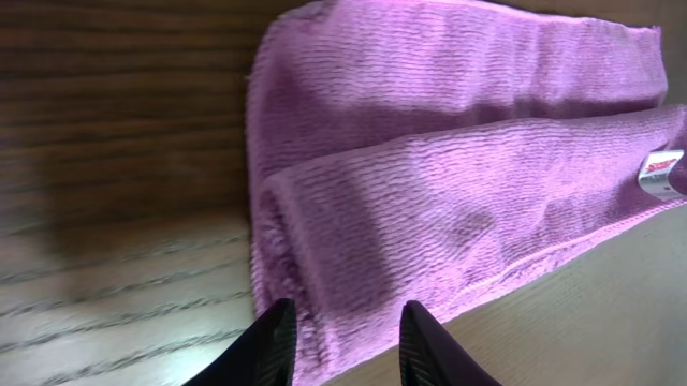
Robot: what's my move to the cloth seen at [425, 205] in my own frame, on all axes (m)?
right by 0.030 m, then up by 0.012 m, then forward by 0.042 m
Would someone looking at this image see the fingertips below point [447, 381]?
no
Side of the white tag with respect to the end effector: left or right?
right
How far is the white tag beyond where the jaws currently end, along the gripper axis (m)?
0.132 m
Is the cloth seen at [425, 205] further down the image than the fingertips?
no
